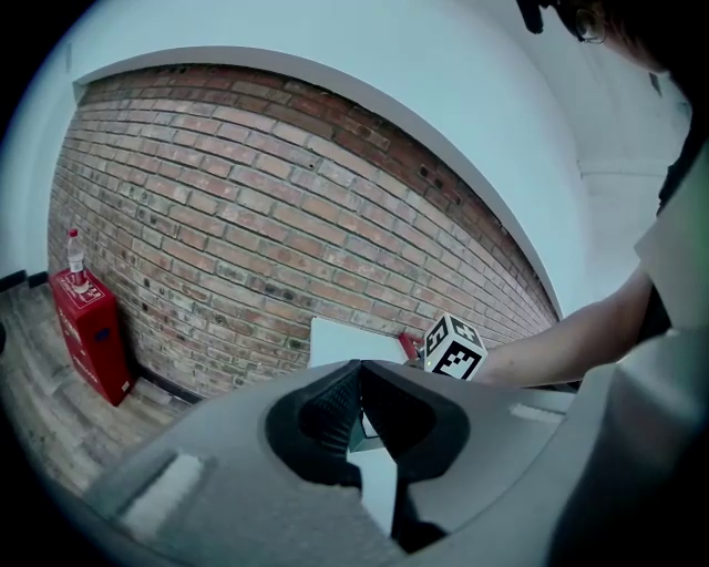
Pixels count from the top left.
The estimated depth of the surface at x=296, y=292 from the camera is 52.9 centimetres.
The surface at x=222, y=158 has a depth from the camera of 36.0 centimetres.
distance from the surface at x=510, y=306 to the surface at x=256, y=204 is roughly 143.0 centimetres
